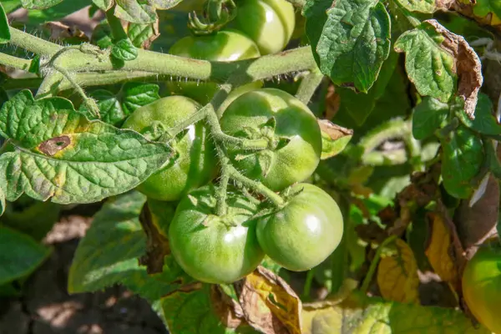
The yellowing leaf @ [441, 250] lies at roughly 67 centimeters from the camera.
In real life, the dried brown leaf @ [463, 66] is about 6 centimeters long.
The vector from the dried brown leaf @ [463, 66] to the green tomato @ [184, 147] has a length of 16 centimeters.
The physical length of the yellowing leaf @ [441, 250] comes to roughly 5 centimeters.
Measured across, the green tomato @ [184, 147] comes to 6 centimeters.
